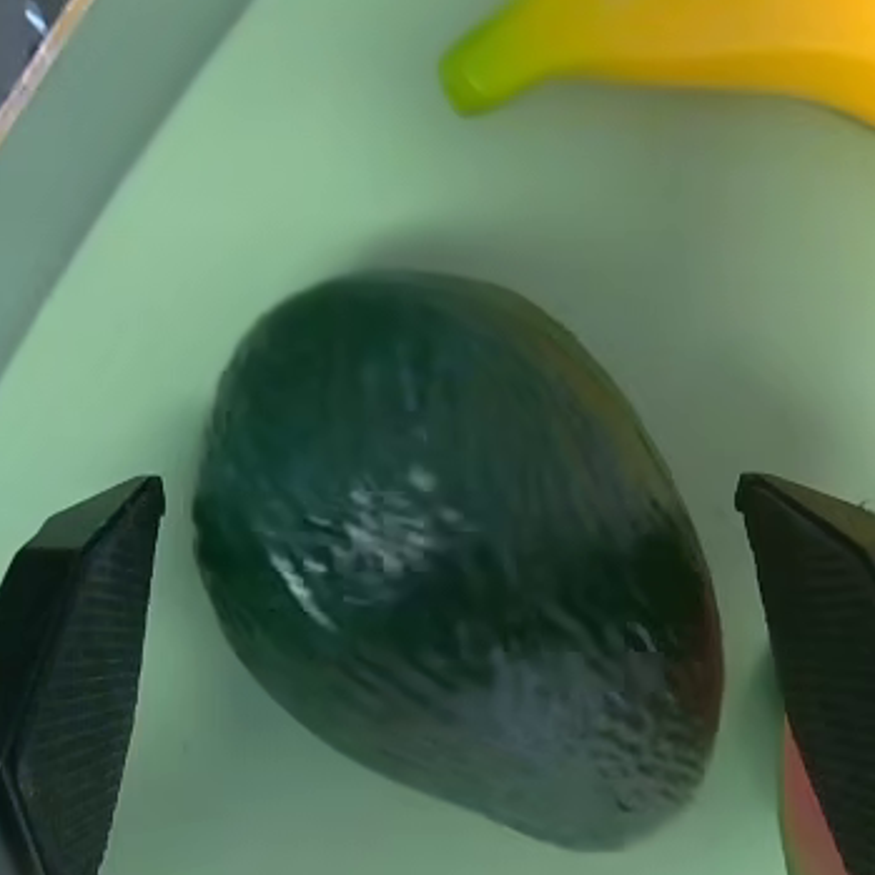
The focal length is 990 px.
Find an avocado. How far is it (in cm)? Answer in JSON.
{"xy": [447, 550], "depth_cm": 10.9}
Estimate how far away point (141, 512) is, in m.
0.120
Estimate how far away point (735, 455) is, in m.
0.169
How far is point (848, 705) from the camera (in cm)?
9.9
